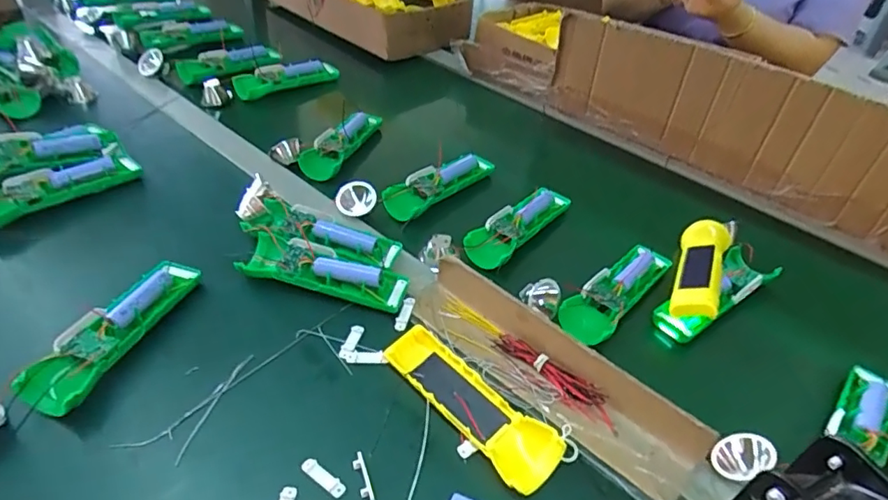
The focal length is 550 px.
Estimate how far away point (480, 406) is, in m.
0.43
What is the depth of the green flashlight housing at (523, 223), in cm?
62.8
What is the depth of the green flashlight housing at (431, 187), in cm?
67.6
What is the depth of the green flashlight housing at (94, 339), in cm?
47.8
